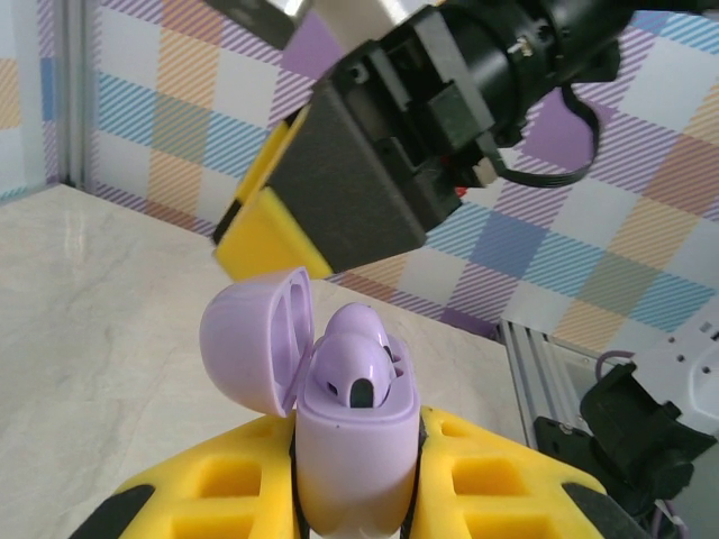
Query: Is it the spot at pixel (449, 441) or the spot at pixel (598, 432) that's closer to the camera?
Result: The spot at pixel (449, 441) is the nearer one.
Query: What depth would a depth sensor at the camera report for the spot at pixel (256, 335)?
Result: Its depth is about 7.0 cm.
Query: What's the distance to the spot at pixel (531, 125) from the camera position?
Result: The camera is 58.2 cm from the spot at pixel (531, 125).
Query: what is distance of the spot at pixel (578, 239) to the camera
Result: Close to 64.2 cm.
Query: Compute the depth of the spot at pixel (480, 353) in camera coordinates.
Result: Roughly 61.2 cm.
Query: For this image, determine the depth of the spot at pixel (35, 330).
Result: Roughly 41.5 cm from the viewpoint.
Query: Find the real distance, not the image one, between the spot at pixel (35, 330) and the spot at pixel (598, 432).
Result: 52.5 cm
